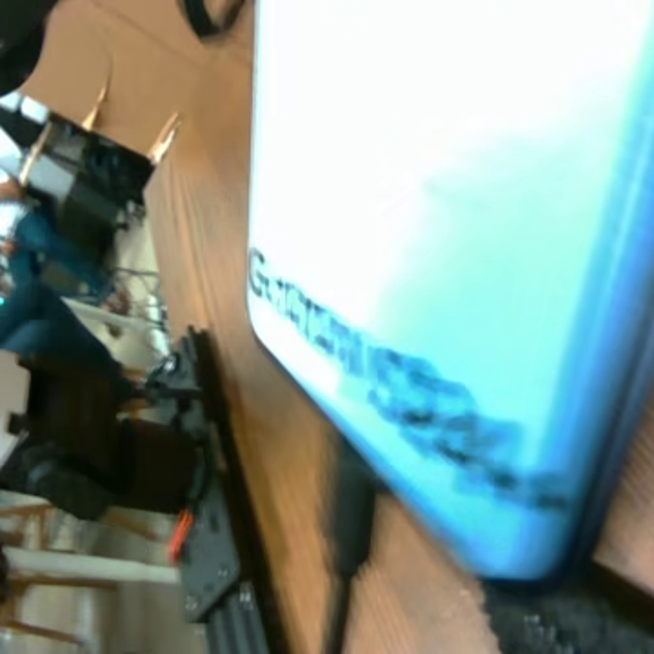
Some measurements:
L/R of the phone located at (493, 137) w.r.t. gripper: Right
